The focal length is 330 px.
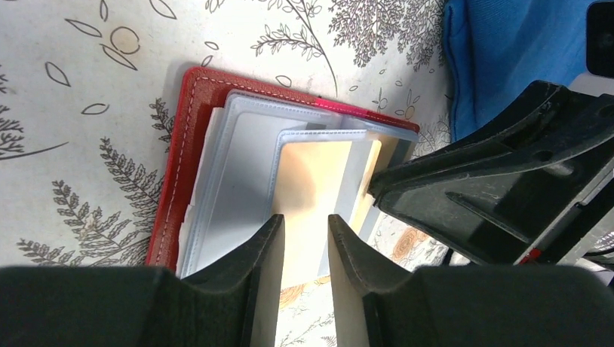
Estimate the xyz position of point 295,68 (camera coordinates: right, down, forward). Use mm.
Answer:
(-5, -43, 133)

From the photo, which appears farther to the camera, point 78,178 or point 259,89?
point 259,89

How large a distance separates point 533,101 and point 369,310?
0.599 ft

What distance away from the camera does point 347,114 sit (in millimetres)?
162

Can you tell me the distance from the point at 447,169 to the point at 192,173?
4.93 inches

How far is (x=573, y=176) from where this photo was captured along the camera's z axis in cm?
15.2

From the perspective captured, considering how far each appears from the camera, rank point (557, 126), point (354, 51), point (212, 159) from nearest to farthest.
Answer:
point (212, 159), point (354, 51), point (557, 126)

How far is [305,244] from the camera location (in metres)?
0.179

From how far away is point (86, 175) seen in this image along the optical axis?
0.100 m

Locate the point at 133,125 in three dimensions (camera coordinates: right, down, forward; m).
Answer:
(-0.055, -0.015, 0.102)

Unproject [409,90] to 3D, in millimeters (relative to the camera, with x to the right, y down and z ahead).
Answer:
(62, -50, 195)

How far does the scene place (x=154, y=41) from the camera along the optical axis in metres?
0.096

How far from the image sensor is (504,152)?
17.0 centimetres

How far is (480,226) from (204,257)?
14.2cm

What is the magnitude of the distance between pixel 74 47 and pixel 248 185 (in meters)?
0.071

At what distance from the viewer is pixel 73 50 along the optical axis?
3.34 inches

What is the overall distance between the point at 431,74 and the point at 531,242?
0.365 feet

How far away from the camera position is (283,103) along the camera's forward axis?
129 mm

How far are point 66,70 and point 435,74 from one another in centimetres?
19.1

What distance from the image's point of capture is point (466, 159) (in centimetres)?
17.3

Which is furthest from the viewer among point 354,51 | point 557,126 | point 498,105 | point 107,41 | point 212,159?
point 498,105

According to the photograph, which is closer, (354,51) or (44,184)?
(44,184)
